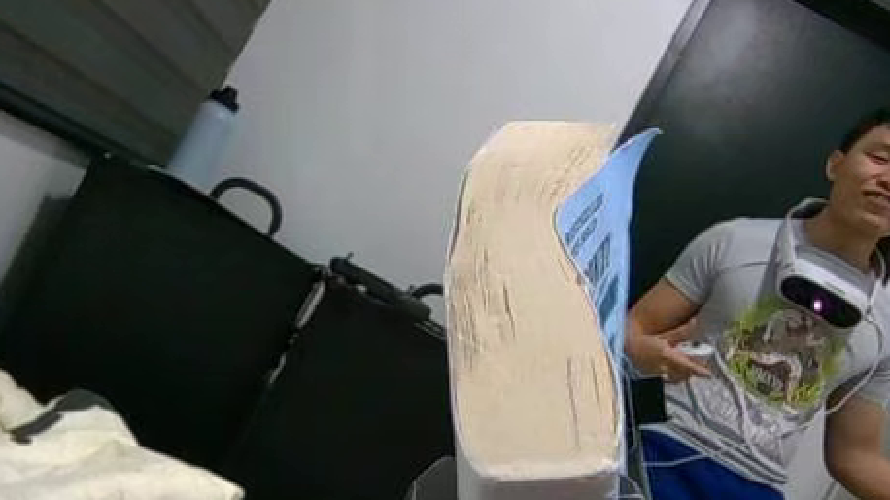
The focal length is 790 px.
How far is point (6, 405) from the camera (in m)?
0.90
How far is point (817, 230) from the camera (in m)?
1.46
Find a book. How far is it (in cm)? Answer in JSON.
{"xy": [539, 244], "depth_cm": 8.0}
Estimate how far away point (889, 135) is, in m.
1.34
